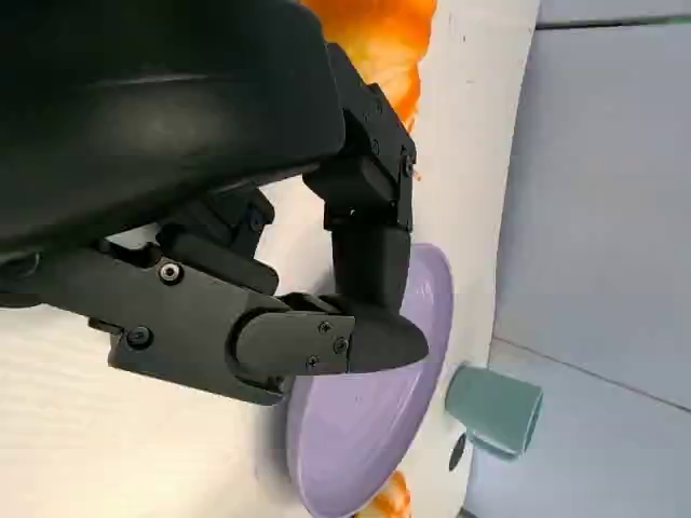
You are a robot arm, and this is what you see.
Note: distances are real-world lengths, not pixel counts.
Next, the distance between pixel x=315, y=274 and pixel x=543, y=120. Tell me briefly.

From pixel x=315, y=274 to pixel x=543, y=120 it is 37.4 cm.

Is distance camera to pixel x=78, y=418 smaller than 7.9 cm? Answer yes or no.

no

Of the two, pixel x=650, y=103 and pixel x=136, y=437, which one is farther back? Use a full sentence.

Depth comparison of pixel x=650, y=103 and pixel x=136, y=437: the farther is pixel x=650, y=103.

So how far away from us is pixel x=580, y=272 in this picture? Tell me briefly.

The depth of pixel x=580, y=272 is 50.4 cm.

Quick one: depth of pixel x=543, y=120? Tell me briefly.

Pixel x=543, y=120 has a depth from the camera of 47.7 cm.

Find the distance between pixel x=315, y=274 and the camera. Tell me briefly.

The distance between the lens and pixel x=315, y=274 is 24.1 cm.

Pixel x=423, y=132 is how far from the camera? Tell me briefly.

From the lens, pixel x=423, y=132 is about 30.4 cm away.

